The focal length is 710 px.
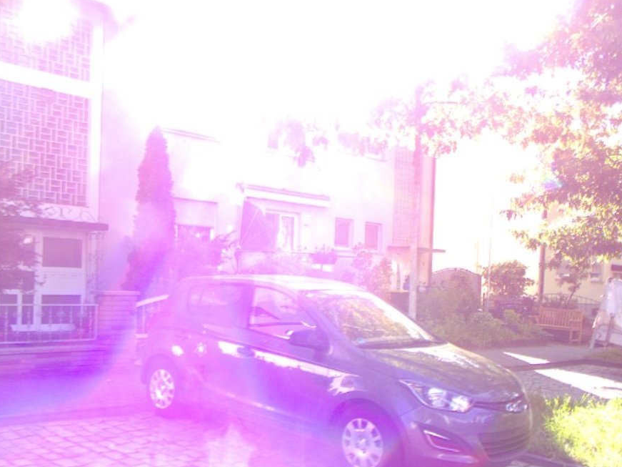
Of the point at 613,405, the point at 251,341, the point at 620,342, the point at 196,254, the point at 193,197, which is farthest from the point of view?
the point at 193,197

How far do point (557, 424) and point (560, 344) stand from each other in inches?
447

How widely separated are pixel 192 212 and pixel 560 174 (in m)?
8.12

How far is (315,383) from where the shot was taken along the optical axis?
19.1 feet

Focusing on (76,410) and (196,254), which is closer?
(76,410)

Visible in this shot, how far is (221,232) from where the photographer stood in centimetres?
1736

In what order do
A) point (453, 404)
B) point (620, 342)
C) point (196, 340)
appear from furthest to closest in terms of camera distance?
point (620, 342)
point (196, 340)
point (453, 404)

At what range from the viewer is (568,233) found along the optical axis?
16.7 meters

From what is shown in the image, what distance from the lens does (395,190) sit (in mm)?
22839

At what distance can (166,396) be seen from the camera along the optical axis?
7.09 metres

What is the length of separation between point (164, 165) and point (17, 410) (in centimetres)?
1043

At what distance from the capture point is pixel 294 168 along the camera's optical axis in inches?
764

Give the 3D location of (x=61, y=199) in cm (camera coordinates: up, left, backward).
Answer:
(69, 508, -1398)

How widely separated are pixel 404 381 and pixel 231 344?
6.04 feet

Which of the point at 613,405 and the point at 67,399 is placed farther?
the point at 613,405

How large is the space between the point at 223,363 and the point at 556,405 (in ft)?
12.3

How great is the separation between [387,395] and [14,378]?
4737mm

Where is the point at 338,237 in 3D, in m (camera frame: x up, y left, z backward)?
(-0.12, -0.73, -21.01)

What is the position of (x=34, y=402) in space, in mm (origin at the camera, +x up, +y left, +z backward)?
(-1600, 2744, -6639)

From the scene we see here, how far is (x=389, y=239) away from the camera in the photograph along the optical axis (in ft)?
74.2

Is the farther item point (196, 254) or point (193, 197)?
point (193, 197)

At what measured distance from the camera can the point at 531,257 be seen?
99.6 feet

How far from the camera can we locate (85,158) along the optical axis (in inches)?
583
